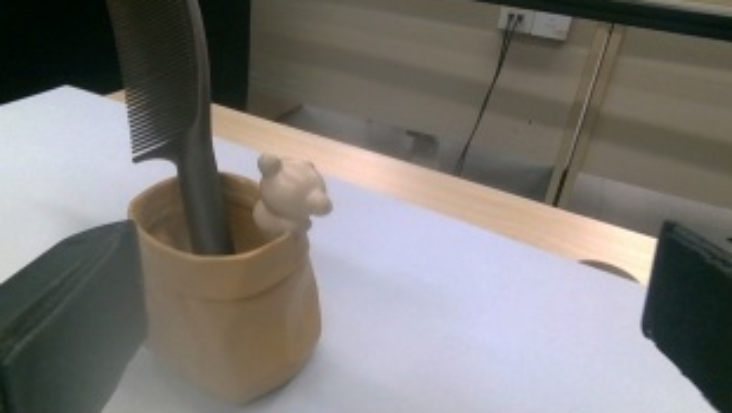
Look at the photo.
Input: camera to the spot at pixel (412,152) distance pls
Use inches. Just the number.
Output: 74.2
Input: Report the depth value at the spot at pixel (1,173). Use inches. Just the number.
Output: 14.9
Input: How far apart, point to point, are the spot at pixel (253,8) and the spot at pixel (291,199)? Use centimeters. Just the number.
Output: 164.0
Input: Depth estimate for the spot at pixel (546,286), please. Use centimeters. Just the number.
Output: 31.5
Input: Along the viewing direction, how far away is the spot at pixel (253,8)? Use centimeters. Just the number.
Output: 166.9
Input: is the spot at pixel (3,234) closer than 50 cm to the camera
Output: yes
